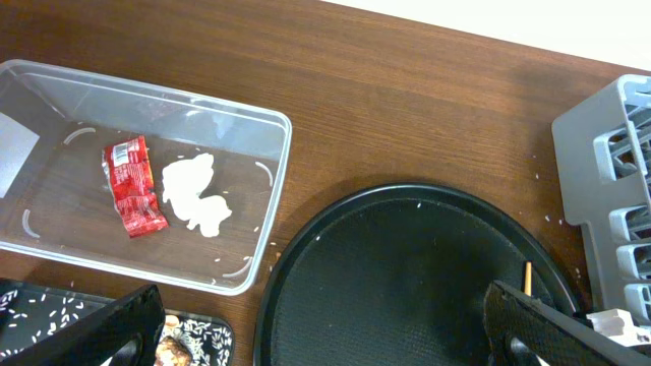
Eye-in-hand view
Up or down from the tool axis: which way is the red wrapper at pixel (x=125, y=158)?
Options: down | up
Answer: down
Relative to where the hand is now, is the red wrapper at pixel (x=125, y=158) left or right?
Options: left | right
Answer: left
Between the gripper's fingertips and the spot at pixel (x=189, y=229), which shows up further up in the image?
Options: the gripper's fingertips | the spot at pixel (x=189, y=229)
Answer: the spot at pixel (x=189, y=229)
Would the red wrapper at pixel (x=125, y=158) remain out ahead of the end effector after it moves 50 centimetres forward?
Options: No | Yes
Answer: No
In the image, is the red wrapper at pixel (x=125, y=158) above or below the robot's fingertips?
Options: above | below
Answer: above
